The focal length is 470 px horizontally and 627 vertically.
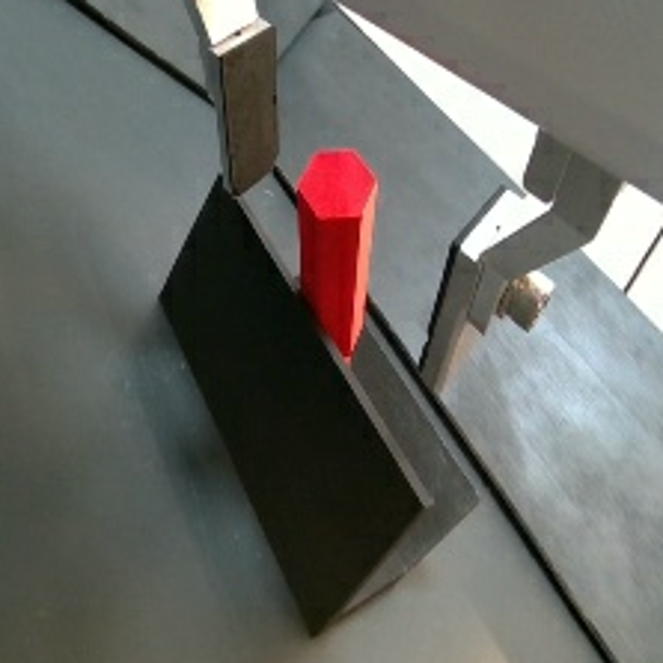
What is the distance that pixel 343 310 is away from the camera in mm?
152

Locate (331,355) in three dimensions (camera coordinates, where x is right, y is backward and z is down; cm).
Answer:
(0.0, -14.3, 0.6)

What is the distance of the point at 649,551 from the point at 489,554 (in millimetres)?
132

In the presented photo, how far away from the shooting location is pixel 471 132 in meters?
0.565

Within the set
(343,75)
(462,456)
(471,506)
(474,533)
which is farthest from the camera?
(343,75)

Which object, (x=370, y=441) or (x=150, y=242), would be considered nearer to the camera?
(x=370, y=441)

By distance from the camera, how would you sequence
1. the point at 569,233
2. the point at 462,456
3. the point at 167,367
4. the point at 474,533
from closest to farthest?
the point at 569,233 → the point at 167,367 → the point at 474,533 → the point at 462,456

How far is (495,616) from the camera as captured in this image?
0.227m

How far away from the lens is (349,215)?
0.415 feet

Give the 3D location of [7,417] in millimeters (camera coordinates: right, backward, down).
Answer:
(-81, -111, 16)

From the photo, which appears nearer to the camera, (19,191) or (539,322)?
(19,191)

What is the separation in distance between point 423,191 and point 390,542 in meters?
0.375

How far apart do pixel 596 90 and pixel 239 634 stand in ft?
0.387

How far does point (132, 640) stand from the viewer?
0.100m

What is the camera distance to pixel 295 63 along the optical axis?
0.555 m

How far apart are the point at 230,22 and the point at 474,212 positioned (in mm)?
358

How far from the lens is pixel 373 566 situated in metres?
0.130

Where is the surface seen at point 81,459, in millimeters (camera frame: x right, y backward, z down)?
(-66, -119, 25)

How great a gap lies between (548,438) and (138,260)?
301mm

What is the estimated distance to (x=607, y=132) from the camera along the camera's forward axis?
6.3cm

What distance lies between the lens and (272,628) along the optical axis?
129 millimetres

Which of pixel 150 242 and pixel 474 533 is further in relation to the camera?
pixel 474 533

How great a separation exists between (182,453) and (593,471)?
31.0 centimetres
